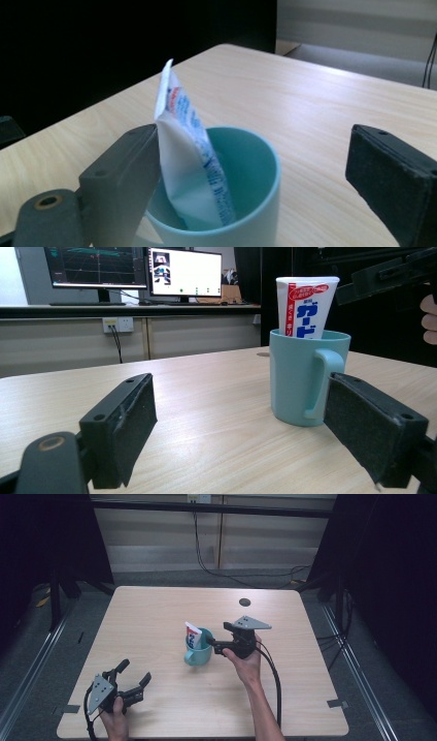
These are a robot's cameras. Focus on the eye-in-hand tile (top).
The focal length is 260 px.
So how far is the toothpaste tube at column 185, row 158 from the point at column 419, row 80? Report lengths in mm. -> About 1413 mm.
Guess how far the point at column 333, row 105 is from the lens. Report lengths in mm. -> About 354 mm.
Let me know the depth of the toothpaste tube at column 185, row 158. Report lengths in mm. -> About 143 mm.
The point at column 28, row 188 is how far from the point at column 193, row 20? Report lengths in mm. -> About 750 mm.
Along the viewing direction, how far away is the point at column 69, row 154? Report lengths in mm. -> About 367 mm.
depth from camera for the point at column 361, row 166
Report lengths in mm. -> About 87 mm.
